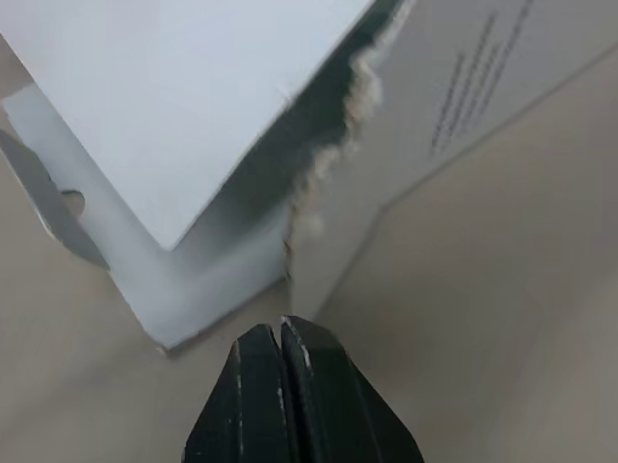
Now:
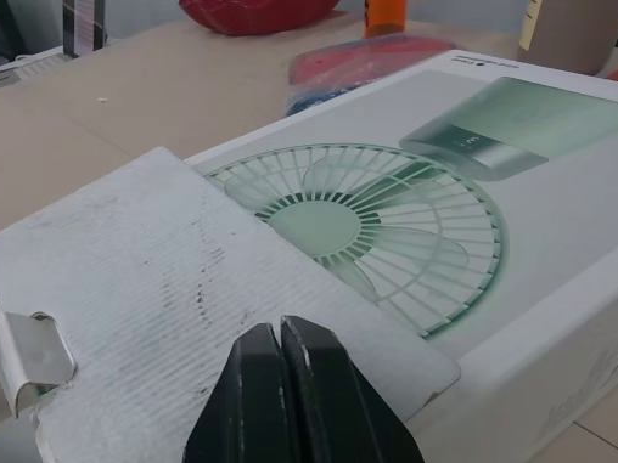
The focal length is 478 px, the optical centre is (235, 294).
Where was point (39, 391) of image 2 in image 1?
moved
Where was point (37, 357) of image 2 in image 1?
moved
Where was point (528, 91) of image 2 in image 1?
out of view
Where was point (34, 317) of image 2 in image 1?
moved
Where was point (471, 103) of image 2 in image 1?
out of view
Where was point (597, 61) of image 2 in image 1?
out of view
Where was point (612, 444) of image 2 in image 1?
out of view
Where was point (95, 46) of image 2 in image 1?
out of view
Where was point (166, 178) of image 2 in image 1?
out of view
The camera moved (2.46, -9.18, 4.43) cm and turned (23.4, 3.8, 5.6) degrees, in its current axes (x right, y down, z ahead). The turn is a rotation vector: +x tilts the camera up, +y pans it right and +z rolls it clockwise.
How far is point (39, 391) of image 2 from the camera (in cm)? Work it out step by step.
Same point in image 1: it moved, so can't triangulate
Estimated depth ≈ 11.7 cm
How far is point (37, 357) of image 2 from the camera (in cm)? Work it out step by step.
Same point in image 1: it moved, so can't triangulate
Estimated depth ≈ 12.2 cm
